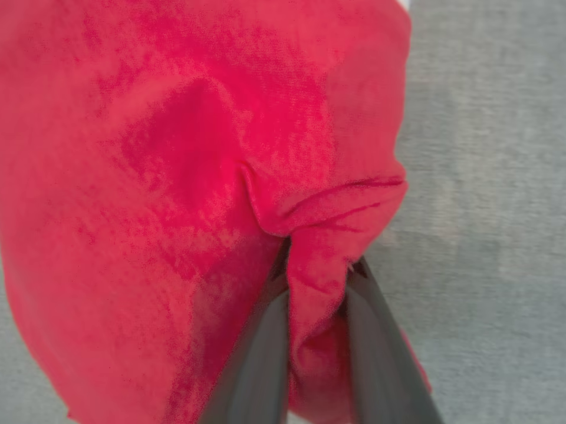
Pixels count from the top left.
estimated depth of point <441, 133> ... 102 mm
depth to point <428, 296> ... 114 mm
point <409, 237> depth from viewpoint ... 111 mm
